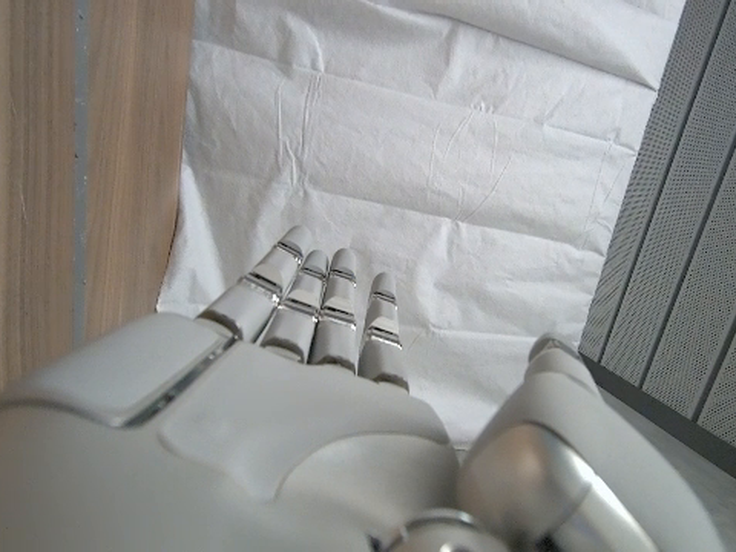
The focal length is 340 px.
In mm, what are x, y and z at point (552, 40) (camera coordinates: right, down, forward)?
(333, -390, 596)

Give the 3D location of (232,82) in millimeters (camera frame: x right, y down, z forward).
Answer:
(-211, -282, 570)

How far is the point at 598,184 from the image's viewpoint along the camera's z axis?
0.675 metres

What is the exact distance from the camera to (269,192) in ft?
1.964

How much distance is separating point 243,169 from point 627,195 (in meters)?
1.415

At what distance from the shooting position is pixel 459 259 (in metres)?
0.675

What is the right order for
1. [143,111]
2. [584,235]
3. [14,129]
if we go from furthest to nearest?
1. [584,235]
2. [143,111]
3. [14,129]

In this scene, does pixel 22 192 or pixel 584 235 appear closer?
pixel 22 192

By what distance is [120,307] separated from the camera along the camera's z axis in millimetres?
452

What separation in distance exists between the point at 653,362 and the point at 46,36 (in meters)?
1.655

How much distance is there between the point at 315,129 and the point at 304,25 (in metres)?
0.143

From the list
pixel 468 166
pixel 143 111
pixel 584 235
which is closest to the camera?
pixel 143 111

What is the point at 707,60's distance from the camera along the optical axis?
1.142 metres

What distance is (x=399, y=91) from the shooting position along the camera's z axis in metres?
0.603

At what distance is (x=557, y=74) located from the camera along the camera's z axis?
2.039 feet

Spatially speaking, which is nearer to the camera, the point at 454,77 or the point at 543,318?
the point at 454,77

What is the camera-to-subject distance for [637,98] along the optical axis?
2.115 ft

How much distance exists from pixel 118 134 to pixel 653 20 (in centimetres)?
88.6

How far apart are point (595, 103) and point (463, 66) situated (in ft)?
0.909

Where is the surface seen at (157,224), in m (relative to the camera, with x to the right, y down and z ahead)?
(-0.303, -0.068, 0.527)

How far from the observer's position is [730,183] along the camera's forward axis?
3.367ft

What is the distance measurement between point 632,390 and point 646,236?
1.852 ft
